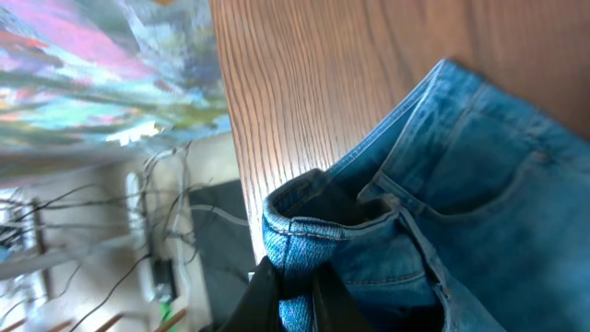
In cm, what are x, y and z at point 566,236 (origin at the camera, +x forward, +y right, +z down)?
(22.7, 20.6, 5.4)

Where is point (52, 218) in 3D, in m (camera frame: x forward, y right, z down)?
(1.852, -1.537, 0.324)

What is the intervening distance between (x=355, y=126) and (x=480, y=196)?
126mm

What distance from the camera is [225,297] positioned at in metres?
1.371

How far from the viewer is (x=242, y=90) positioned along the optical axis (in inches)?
13.61

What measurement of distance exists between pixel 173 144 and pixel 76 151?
360mm

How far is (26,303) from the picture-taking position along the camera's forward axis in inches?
79.37

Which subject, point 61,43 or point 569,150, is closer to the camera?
point 569,150

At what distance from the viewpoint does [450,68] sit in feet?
0.841

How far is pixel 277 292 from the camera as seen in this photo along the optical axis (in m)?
0.074

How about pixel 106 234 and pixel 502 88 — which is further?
pixel 106 234

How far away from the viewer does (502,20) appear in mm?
249

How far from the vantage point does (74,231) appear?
5.809 ft

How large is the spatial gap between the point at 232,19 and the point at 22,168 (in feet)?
4.836

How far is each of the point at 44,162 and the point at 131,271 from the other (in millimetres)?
711

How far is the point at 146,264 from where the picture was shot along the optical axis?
1.546 meters

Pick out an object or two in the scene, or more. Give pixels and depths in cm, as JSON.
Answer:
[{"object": "waistband", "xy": [304, 234], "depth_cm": 8.2}]

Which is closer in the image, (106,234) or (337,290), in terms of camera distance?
(337,290)
